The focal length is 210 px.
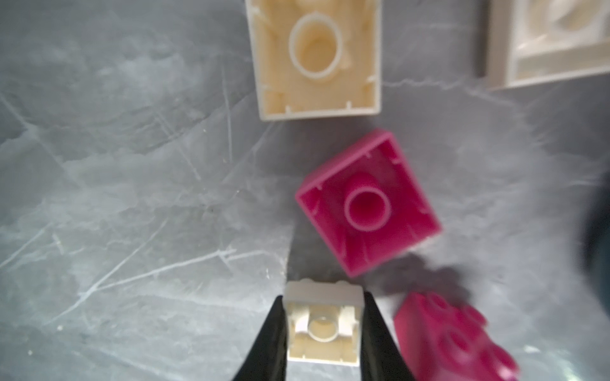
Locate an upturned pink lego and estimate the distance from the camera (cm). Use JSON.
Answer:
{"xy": [368, 202], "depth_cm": 7.3}

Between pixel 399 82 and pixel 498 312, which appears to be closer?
pixel 399 82

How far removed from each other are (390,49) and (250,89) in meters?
0.050

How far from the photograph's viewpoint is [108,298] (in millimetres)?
117

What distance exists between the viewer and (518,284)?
9.1cm

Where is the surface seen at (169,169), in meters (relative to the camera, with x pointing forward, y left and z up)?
(0.091, 0.064, 0.006)

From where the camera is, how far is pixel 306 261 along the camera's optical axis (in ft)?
0.320

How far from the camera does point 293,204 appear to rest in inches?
3.54

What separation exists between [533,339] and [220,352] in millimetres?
157

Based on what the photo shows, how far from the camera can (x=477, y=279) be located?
9.2 centimetres

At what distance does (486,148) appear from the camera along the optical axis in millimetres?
76

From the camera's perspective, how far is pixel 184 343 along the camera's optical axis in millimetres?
121

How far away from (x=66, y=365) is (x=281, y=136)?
20.1 centimetres

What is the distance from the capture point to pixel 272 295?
10.5 cm

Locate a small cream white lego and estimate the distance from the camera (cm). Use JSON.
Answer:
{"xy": [323, 329], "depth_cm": 8.9}

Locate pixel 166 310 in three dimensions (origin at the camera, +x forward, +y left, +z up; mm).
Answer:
(115, 82, -64)

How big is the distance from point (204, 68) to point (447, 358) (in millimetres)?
127
